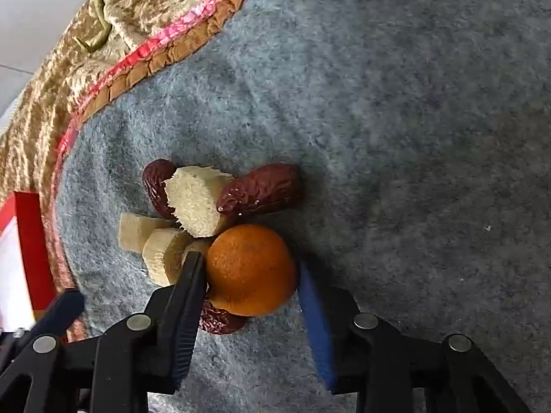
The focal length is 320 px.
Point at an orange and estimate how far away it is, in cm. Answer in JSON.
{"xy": [251, 270], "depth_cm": 10.4}
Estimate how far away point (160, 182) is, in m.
0.142
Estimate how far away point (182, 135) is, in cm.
14.6
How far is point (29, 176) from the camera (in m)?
0.275
